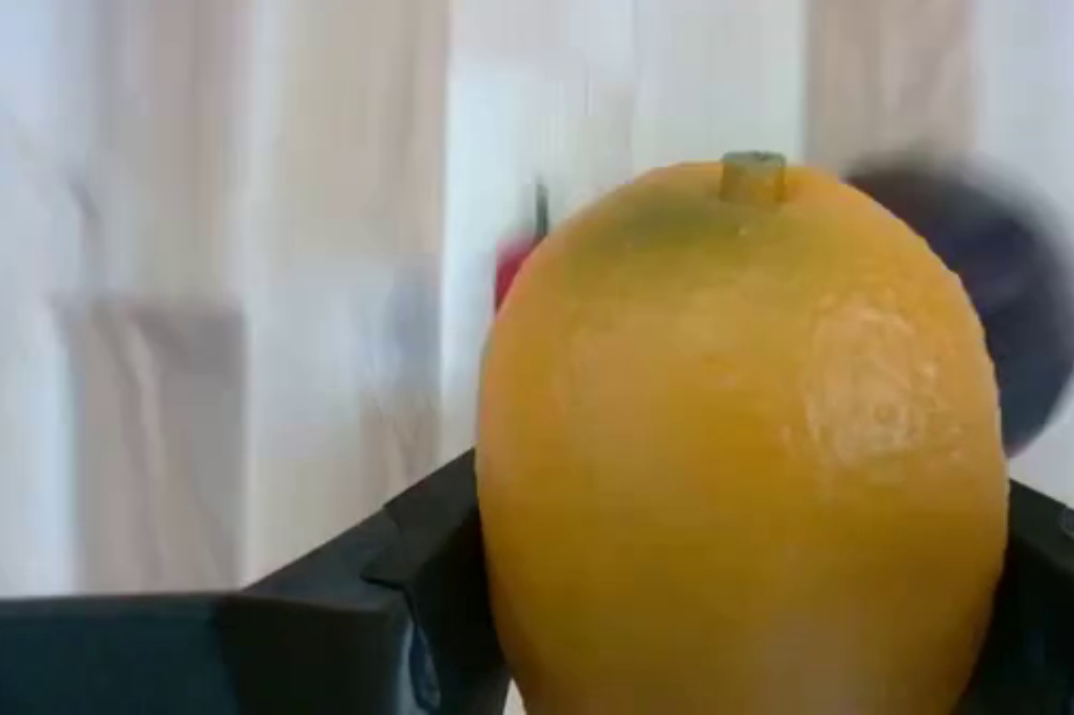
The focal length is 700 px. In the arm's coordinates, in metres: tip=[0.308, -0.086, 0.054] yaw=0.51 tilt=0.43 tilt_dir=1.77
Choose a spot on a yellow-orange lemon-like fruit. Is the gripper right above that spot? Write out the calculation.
Yellow-orange lemon-like fruit: pixel (741, 437)
Going straight down, the gripper lands at: (704, 457)
Offset right in the picture ≈ -0.009 m (measured parallel to the ground, though from here the point appears right of the landing spot)
Offset up in the picture ≈ 0.008 m
Picture right, in the arm's axes = (cos(yaw), sin(yaw)) = (cos(0.51), sin(0.51)) = (0.873, 0.488)
Picture up, in the arm's axes = (-sin(yaw), cos(yaw)) = (-0.488, 0.873)
Move = offset right × picture right + offset up × picture up = -0.009 × (0.873, 0.488) + 0.008 × (-0.488, 0.873) = (-0.012, 0.003) m
New position = tip + move = (0.308, -0.086) + (-0.012, 0.003) = (0.296, -0.083) m
Distance to move = √((-0.012)² + 0.003²) = 0.012 m
Lined up (within 0.02 m)? 0.012 < 0.02, so yes
